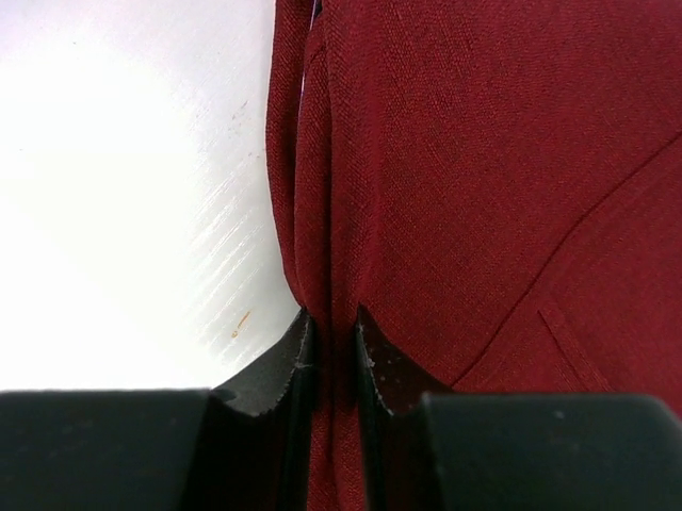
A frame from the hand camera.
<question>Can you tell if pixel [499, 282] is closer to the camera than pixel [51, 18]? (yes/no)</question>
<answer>No.</answer>
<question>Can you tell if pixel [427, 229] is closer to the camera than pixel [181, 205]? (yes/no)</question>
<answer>No.</answer>
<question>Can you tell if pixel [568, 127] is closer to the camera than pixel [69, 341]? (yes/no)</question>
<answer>No.</answer>
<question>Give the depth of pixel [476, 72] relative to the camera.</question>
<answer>14.6 cm.</answer>
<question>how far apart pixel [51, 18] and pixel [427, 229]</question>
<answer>13.0 cm.</answer>
